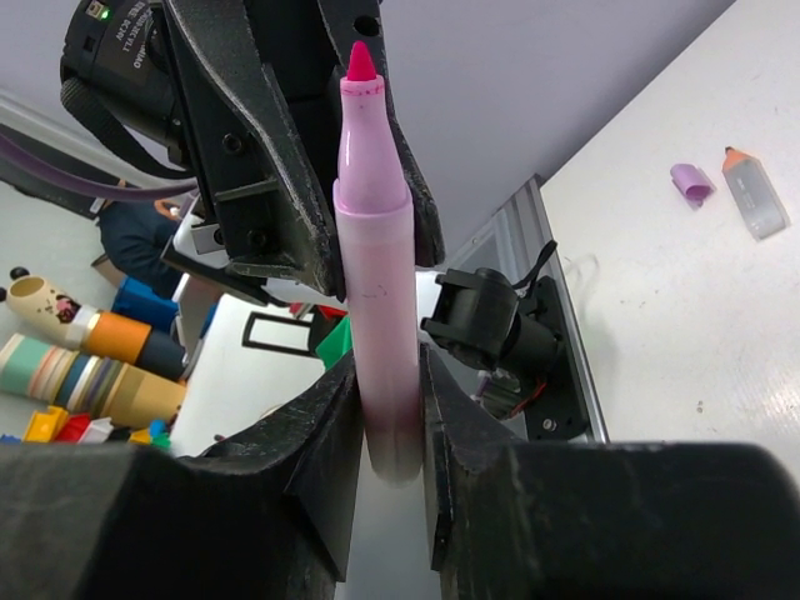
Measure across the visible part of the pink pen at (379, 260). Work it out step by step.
True size: about 1.4 cm
Opposite edges: (343, 264), (414, 258)
Apparent size = sqrt((414 - 343)^2 + (264 - 258)^2) = 71 px
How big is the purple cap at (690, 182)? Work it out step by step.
True size: about 4.4 cm
Opposite edges: (673, 165), (707, 198)
Apparent size = sqrt((707 - 673)^2 + (198 - 165)^2) = 47 px
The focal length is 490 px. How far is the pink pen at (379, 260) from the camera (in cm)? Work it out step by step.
Depth = focal length * true size / apparent size = 490 * 1.4 / 71 = 9.7 cm
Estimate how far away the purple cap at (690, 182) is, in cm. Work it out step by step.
Depth = focal length * true size / apparent size = 490 * 4.4 / 47 = 45.9 cm
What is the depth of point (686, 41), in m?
0.564
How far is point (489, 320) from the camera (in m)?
0.446
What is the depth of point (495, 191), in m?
0.731
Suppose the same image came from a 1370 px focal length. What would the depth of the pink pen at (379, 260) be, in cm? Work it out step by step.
Depth = focal length * true size / apparent size = 1370 * 1.4 / 71 = 27.0 cm
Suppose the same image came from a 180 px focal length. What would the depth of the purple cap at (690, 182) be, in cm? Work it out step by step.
Depth = focal length * true size / apparent size = 180 * 4.4 / 47 = 16.9 cm
